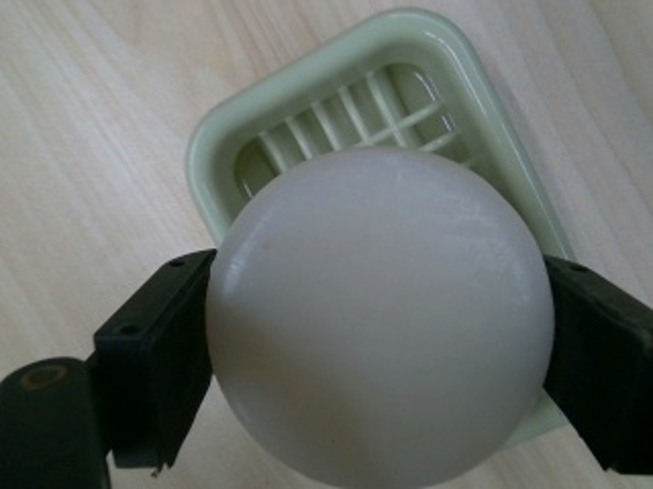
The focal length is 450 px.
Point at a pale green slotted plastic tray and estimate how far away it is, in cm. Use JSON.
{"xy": [390, 86], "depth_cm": 12.4}
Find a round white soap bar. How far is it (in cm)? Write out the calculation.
Pixel: (378, 298)
Endpoints: (207, 317), (551, 317)
Size in the image = 551 - 207 = 344 px
True size ≈ 6.2 cm
Distance = focal length * true size / size in the image = 450 * 6.2 / 344 = 8.1 cm
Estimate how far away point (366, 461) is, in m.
0.08
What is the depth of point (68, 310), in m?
0.17
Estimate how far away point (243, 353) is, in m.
0.08
